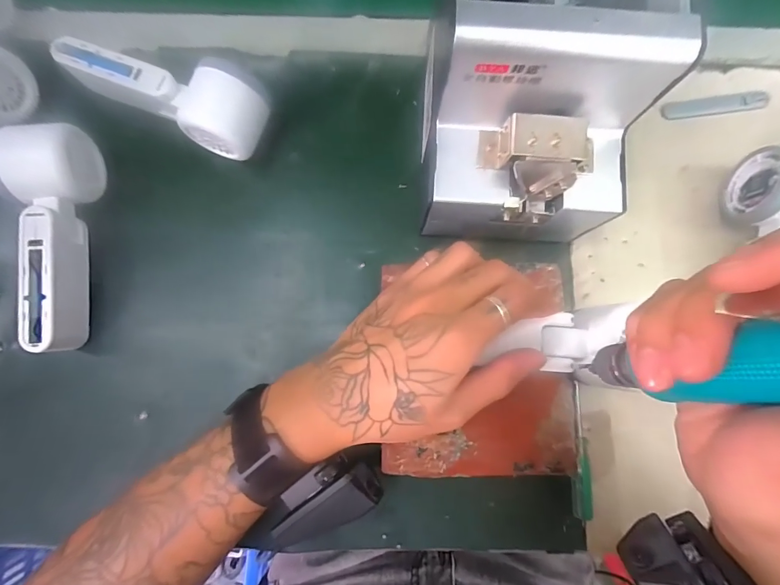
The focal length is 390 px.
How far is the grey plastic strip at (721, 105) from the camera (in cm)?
34.1
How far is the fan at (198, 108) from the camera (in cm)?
30.4
